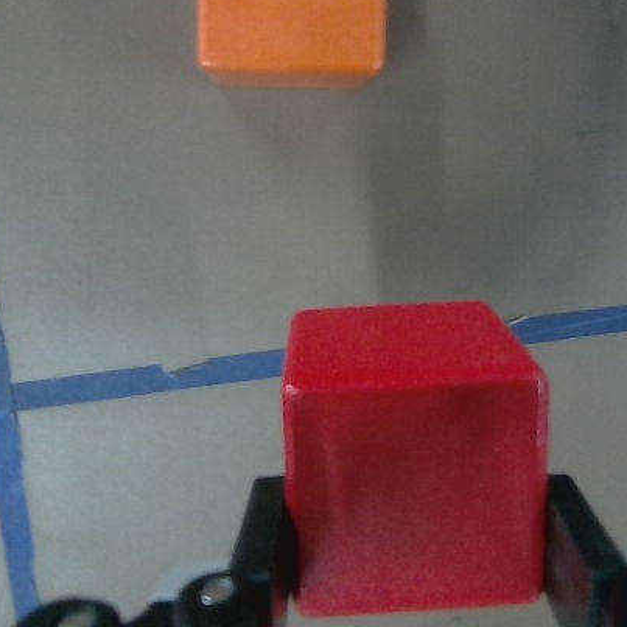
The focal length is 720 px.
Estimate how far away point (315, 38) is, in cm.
19.3
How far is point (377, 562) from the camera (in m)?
0.135
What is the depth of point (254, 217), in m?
0.246
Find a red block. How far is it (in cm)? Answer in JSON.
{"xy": [414, 405], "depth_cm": 13.0}
